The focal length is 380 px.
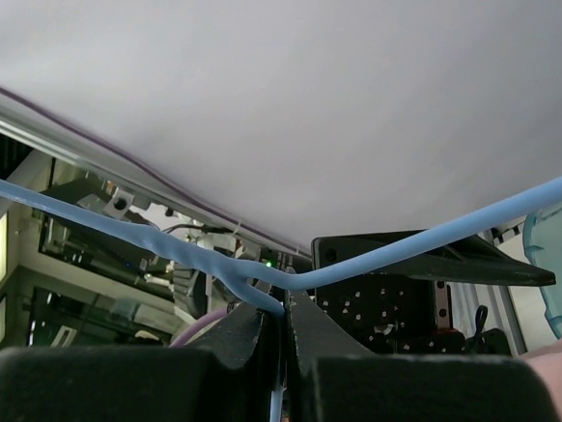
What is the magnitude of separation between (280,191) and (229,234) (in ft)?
0.48

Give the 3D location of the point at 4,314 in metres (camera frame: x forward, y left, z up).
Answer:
(5.059, 3.709, -1.386)

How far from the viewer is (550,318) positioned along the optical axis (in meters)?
0.41

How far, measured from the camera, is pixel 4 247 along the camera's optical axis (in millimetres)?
4686

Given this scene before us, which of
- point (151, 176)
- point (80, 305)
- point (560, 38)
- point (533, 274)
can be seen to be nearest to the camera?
point (533, 274)

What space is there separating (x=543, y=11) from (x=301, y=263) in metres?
0.57

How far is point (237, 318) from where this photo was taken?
0.09m

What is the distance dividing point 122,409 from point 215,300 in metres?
0.72

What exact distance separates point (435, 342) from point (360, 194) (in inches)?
17.78

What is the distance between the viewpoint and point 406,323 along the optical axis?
0.810ft

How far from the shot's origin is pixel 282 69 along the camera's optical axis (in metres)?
0.52

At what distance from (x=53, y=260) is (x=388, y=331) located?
5.72 m

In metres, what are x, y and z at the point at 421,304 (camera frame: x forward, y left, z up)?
(0.253, -0.095, -0.064)

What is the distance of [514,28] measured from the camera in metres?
0.43

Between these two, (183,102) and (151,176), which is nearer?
(183,102)

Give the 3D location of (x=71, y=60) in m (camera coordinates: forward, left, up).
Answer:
(0.556, 0.304, 0.219)

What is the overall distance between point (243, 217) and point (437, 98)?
1.404 ft

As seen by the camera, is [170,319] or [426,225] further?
[170,319]

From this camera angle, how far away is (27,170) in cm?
387.4

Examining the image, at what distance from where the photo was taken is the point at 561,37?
1.403 feet

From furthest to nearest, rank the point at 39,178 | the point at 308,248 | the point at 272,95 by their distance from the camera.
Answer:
the point at 39,178 → the point at 308,248 → the point at 272,95

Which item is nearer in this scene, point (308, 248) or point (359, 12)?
point (359, 12)

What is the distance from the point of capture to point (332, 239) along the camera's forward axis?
22.7cm
